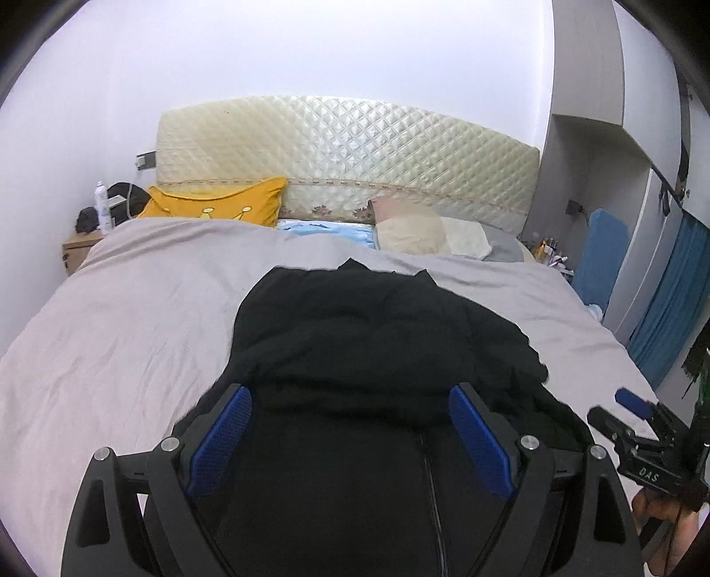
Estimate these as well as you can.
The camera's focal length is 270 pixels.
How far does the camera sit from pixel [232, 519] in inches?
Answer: 6.8 inches
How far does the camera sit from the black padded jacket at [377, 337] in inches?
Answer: 11.1 inches
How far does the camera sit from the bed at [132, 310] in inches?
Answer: 17.0 inches
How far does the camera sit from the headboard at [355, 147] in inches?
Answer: 36.6 inches
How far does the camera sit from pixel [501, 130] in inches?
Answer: 36.6 inches
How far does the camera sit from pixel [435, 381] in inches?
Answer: 10.3 inches
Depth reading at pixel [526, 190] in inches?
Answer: 39.9 inches
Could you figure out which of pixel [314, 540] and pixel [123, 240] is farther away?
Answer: Pixel [123, 240]
